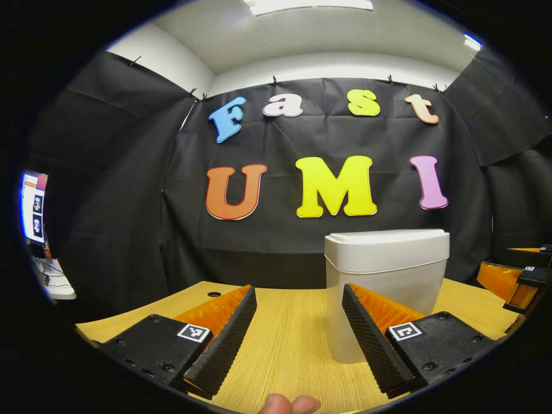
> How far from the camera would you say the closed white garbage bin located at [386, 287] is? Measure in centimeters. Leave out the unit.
18.4
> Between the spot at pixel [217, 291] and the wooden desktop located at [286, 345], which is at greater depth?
spot at pixel [217, 291]
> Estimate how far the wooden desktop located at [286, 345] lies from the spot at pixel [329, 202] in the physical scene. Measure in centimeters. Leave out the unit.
58.4
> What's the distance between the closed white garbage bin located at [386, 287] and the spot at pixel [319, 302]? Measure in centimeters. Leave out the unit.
39.1
